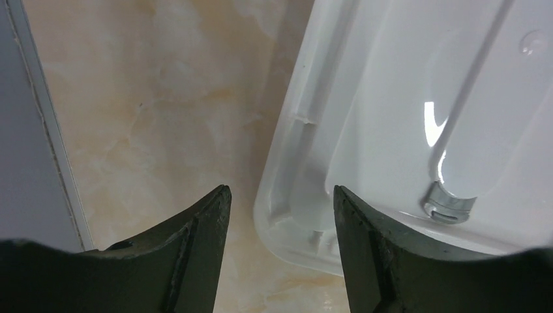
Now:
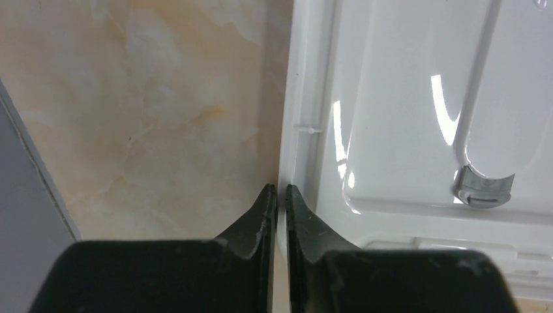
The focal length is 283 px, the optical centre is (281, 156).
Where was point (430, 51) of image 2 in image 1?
[424, 73]
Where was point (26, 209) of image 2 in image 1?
[30, 155]
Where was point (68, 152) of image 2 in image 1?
[81, 107]
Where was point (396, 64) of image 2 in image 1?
[392, 79]
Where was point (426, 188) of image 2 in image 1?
[401, 195]
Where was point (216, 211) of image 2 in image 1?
[208, 185]
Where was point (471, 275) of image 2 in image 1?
on the gripper
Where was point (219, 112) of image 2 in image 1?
[227, 95]
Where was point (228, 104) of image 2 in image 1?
[237, 89]
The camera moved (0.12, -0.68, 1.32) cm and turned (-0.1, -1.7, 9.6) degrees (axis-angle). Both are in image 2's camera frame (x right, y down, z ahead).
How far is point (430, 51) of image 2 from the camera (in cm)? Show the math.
Match in image 1: (424, 73)
Lens distortion: small
Corrected for the turn = (424, 73) rotated by (0.1, 1.7, -9.6) degrees = (419, 47)
Disparity in x = 419 - 430 = -11 px
Pixels from centre = 419 - 281 = 138 px
Depth = (focal length × move right - pixels from centre × move ahead) / disparity = (283 × 0.12 - 138 × 1.32) / (-11) = (33.96 - 182.16) / (-11) = -148.2 / (-11) = 13.5 cm
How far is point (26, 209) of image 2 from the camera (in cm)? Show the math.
Match in image 1: (30, 155)
Lens distortion: small
Corrected for the turn = (30, 155) rotated by (0.1, 1.7, -9.6) degrees = (48, 195)
Disparity in x = 48 - 26 = 22 px
Pixels from centre = 48 - 281 = -233 px
Depth = (focal length × move right - pixels from centre × move ahead) / disparity = (283 × 0.12 - (-233) × 1.32) / 22 = (33.96 - (-307.56)) / 22 = 341.52 / 22 = 15.5 cm
